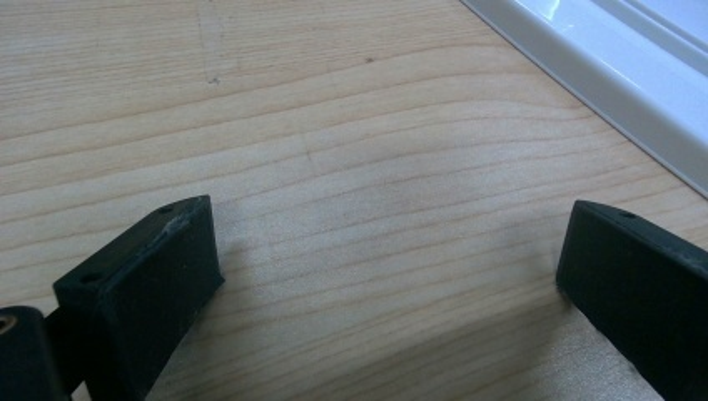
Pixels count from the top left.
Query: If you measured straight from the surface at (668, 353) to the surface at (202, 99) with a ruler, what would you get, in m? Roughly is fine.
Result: The actual distance between the surface at (668, 353) and the surface at (202, 99) is close to 0.14 meters.
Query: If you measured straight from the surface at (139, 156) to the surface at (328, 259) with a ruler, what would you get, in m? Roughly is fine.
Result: The actual distance between the surface at (139, 156) and the surface at (328, 259) is close to 0.07 meters.
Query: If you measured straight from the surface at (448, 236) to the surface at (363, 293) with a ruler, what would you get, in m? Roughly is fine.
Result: The actual distance between the surface at (448, 236) and the surface at (363, 293) is close to 0.03 meters.
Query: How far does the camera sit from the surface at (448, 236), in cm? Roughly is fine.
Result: Relative to the camera, the surface at (448, 236) sits at a depth of 10 centimeters.
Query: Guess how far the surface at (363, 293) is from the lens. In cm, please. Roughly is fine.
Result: The estimated depth of the surface at (363, 293) from the camera is 9 centimeters.
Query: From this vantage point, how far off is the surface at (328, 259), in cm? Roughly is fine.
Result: The camera is separated from the surface at (328, 259) by 10 centimeters.
